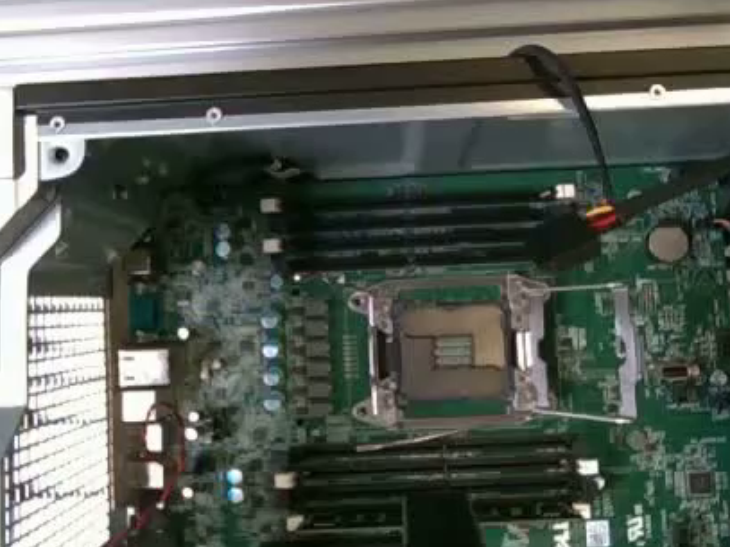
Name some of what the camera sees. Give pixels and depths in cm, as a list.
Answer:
- CPU socket (454, 350): 36.0 cm
- motherboard (675, 422): 35.3 cm

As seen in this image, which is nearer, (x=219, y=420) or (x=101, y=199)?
(x=101, y=199)

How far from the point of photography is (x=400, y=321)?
362mm

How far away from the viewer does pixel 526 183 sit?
361 mm

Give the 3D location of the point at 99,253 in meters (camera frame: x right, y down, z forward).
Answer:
(-0.111, -0.008, 0.297)

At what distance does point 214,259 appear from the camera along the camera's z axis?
1.217 feet

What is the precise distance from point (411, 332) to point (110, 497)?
0.533 feet

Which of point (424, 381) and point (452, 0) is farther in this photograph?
point (452, 0)

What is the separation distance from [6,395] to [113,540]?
0.125 m

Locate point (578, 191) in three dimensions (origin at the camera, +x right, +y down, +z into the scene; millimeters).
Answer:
(110, -43, 360)

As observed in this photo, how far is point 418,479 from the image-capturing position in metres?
0.358

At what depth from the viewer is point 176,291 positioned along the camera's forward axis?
0.371 m

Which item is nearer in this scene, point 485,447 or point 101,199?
point 101,199

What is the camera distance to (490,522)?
0.354m

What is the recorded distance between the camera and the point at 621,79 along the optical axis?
0.701 ft

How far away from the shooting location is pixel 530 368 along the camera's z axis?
35.3 centimetres

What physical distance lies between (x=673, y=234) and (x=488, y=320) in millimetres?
104

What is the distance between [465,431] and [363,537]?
0.074 metres
